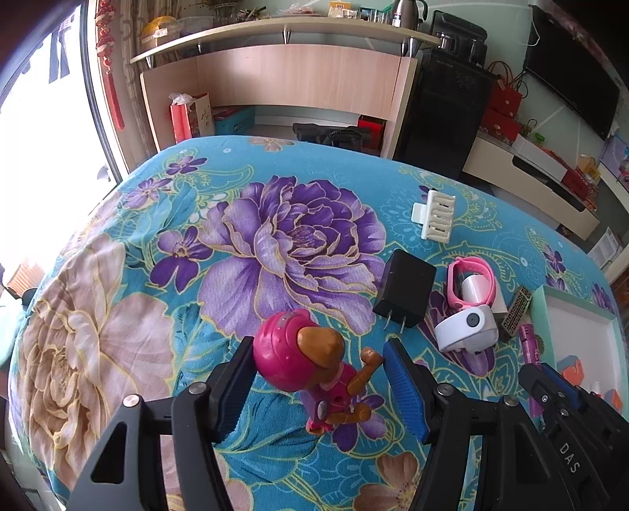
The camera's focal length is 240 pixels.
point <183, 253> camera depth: 20.5 cm
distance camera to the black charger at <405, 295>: 17.5 cm
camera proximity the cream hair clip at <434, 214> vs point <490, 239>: the cream hair clip at <434, 214>
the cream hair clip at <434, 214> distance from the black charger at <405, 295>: 9.9 cm
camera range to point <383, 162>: 33.0 cm
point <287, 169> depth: 30.1 cm
